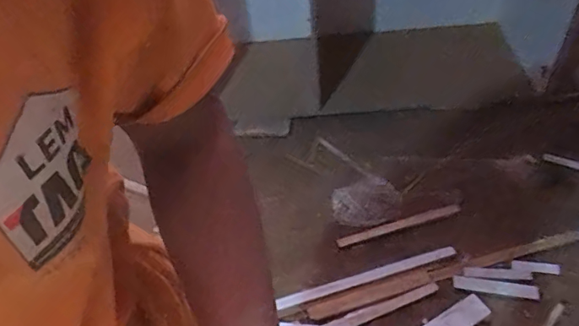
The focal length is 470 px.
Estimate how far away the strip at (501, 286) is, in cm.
140.9
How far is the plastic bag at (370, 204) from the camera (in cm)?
169.2
